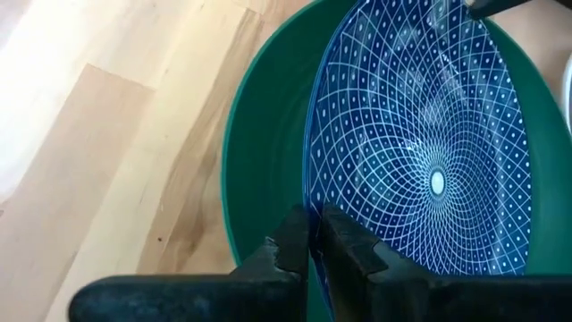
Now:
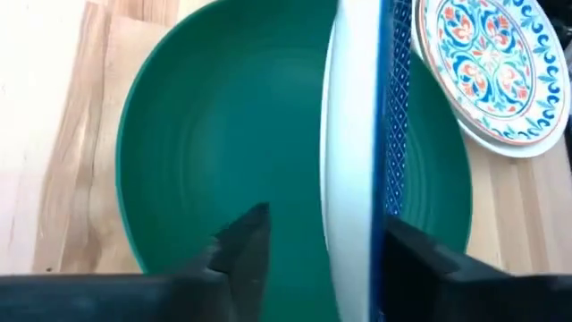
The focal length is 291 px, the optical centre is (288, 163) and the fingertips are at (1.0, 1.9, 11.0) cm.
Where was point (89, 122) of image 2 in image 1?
[221, 117]
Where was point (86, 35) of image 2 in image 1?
[239, 38]
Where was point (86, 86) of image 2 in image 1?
[227, 84]
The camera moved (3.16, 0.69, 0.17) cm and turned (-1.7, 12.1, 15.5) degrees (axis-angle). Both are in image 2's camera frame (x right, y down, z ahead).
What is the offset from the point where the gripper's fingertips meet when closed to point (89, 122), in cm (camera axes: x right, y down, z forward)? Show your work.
In image 1: (221, 117)
Lens distortion: small
Corrected for the turn = (221, 117) rotated by (1.7, -12.1, -15.5) degrees = (140, 134)
Disparity in x = 140 - 89 = 51 px
Pixels from centre = 140 - 288 = -148 px
Depth = (focal length * move right - pixels from centre * move ahead) / disparity = (291 * 3.16 - (-148) * 0.17) / 51 = (919.56 - (-25.16)) / 51 = 944.72 / 51 = 18.5 cm
Right of the camera ~ -12.8 cm
Down from the camera ~ -2.7 cm
From the fingertips = (right, down, depth) - fingertips = (-12.8, -2.7, 18.5) - (1.0, 1.9, 11.0) = (-13.8, -4.6, 7.5) cm
Is that point where the fingertips would close? no
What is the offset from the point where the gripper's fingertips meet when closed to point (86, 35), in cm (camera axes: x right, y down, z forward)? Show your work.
In image 1: (239, 38)
Lens distortion: small
Corrected for the turn = (239, 38) rotated by (1.7, -12.1, -15.5) degrees = (135, 46)
Disparity in x = 135 - 86 = 49 px
Pixels from centre = 135 - 288 = -153 px
Depth = (focal length * move right - pixels from centre * move ahead) / disparity = (291 * 3.16 - (-153) * 0.17) / 49 = (919.56 - (-26.01)) / 49 = 945.57 / 49 = 19.3 cm
Right of the camera ~ -13.6 cm
Down from the camera ~ -8.6 cm
From the fingertips = (right, down, depth) - fingertips = (-13.6, -8.6, 19.3) - (1.0, 1.9, 11.0) = (-14.6, -10.5, 8.3) cm
Is that point where the fingertips would close? no
